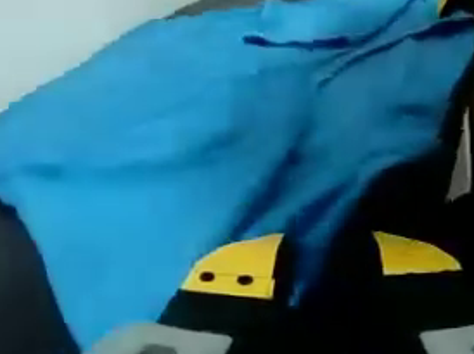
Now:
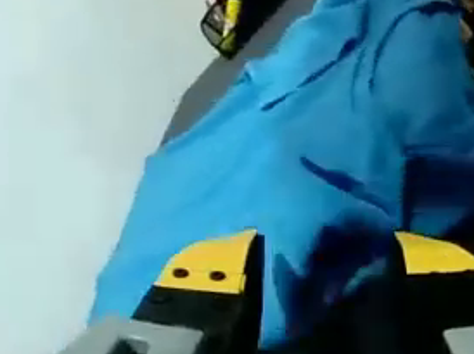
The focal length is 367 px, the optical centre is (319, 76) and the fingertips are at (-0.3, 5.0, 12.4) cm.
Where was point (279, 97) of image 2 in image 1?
[264, 40]
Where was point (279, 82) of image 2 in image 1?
[277, 28]
